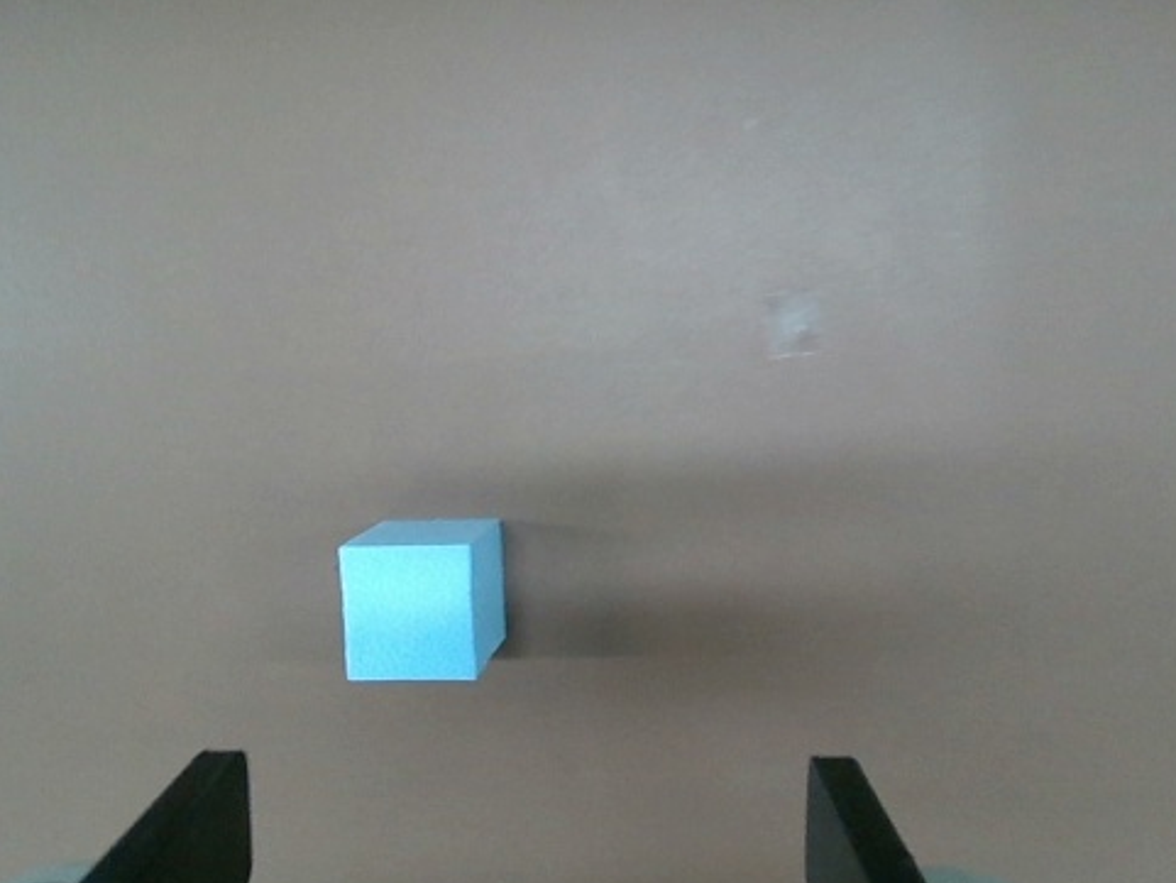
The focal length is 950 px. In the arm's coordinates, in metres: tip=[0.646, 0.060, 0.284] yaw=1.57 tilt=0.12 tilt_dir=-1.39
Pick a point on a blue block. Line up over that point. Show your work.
Blue block: pixel (419, 578)
Going straight down, the gripper lands at: (643, 479)
Gap right in the picture ≈ -0.092 m
Gap up in the picture ≈ -0.033 m
Picture right, in the arm's axes = (cos(yaw), sin(yaw)) = (cos(1.57), sin(1.57)) = (0.001, 1.000)
Picture up, in the arm's axes = (-sin(yaw), cos(yaw)) = (-1.000, 0.001)
Move = gap right · picture right + gap up · picture up = -0.092 · (0.001, 1.000) + (-0.033) · (-1.000, 0.001) = (0.033, -0.092) m
Goal = tip + move = (0.646, 0.060) + (0.033, -0.092) = (0.679, -0.032) m
Length of the move = √(0.033² + (-0.092)²) = 0.098 m
Lined up to begin with (within 0.02 m)? 0.098 ≥ 0.02, so no
